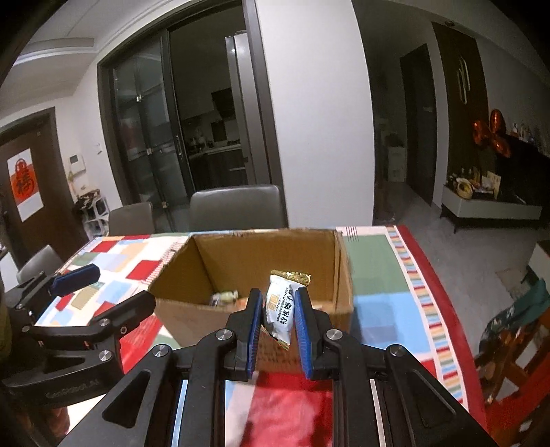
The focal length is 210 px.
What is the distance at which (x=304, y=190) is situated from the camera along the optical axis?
1.346m

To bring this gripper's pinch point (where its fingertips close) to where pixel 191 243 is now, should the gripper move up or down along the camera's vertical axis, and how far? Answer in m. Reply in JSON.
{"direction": "up", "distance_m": 0.026}

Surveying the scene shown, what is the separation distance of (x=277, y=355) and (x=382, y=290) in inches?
9.89

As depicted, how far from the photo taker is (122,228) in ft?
2.668

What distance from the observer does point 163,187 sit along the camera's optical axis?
164.2cm

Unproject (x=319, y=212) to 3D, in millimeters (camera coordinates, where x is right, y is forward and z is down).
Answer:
(276, 1409, -164)

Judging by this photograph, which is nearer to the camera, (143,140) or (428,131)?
(143,140)

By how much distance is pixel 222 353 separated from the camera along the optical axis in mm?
71

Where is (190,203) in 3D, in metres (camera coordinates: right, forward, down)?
(-0.331, 0.751, -0.126)

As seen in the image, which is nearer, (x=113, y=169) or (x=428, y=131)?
(x=113, y=169)

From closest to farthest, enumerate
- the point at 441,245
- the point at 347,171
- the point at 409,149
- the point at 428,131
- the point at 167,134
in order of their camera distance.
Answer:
the point at 347,171 → the point at 167,134 → the point at 441,245 → the point at 428,131 → the point at 409,149

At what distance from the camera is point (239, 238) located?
1.041 feet

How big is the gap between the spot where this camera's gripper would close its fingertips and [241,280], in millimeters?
244

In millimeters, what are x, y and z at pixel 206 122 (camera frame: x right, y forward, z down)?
(-1315, 3304, -2091)

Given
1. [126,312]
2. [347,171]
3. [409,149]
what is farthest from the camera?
[409,149]

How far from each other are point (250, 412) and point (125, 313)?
0.224 metres

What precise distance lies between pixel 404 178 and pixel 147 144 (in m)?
3.508

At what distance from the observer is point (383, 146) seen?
2880 mm

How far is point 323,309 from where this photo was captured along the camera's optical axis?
13.49 inches

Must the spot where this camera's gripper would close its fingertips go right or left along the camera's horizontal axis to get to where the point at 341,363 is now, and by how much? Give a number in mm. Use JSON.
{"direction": "right", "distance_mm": 21}

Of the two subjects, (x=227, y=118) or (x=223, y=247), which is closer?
(x=223, y=247)

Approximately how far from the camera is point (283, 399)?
8.78 inches

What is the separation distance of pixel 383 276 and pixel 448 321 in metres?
0.173

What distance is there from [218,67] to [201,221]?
3.328 meters

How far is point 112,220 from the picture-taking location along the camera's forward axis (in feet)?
2.706

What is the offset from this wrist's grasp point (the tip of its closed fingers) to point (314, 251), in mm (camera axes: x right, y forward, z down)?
(52, 179, -16)

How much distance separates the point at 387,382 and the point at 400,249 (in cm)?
48.1
